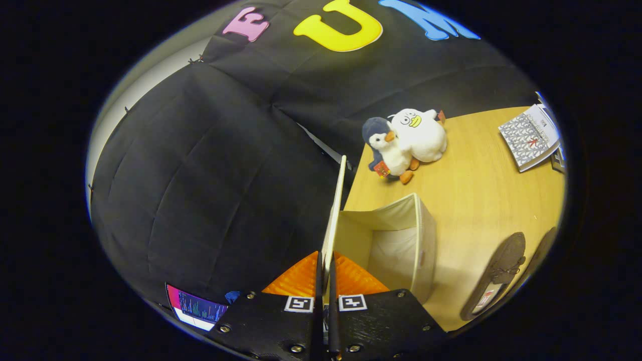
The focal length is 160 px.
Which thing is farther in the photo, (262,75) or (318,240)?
(318,240)

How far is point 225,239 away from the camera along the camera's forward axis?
65.8 centimetres

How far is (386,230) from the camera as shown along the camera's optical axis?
43.0 centimetres

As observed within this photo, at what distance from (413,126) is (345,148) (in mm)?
658

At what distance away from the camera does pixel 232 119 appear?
69.5 centimetres

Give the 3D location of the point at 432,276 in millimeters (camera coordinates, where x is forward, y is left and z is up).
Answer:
(257, -239, -230)

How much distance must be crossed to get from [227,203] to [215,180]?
0.14 m

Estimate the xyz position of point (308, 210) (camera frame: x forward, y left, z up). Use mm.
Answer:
(964, 103, -162)

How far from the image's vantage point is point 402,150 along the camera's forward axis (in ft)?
1.43

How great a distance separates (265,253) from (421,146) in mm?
899

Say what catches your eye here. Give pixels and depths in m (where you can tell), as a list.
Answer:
- fabric storage box (401, 240): 0.383 m
- brown shoes (497, 274)

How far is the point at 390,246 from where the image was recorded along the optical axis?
39.9 centimetres

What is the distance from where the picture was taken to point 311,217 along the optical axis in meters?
0.98

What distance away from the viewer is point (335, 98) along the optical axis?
0.69 meters

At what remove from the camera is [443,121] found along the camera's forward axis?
39.9 cm

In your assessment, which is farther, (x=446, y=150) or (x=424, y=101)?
(x=424, y=101)

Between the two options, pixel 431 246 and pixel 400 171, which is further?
pixel 400 171

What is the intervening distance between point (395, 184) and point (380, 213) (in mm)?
228
